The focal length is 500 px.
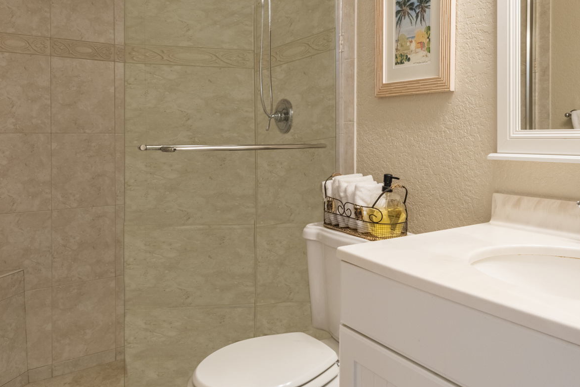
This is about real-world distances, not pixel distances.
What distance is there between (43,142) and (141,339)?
1.17 m

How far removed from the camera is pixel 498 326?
684 mm

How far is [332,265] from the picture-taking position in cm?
160

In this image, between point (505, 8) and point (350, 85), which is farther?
point (350, 85)

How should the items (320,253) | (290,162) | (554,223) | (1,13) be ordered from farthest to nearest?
(1,13)
(290,162)
(320,253)
(554,223)

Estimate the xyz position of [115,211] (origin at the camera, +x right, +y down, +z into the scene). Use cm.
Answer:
(-85, 9, 261)

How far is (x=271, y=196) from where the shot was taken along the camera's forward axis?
199 cm

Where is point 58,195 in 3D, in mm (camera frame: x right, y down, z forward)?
(-1065, 13, 2498)

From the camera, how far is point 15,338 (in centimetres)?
236

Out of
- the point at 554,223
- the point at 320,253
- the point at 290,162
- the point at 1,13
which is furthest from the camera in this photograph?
the point at 1,13

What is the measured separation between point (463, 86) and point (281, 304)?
107cm

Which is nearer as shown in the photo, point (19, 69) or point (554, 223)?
point (554, 223)

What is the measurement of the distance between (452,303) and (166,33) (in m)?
1.44

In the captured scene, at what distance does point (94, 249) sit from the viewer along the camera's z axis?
8.46 ft

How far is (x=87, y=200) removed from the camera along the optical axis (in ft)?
8.37

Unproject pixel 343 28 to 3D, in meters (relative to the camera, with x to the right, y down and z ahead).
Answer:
(0.21, -0.63, 1.91)

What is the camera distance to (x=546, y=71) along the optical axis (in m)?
1.17

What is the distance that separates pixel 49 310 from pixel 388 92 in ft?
6.15

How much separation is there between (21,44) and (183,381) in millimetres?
1657

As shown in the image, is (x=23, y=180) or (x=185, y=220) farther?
(x=23, y=180)

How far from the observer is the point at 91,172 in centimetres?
256

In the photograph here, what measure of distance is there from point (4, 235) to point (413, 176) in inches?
72.7

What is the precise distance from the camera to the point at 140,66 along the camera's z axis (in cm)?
177
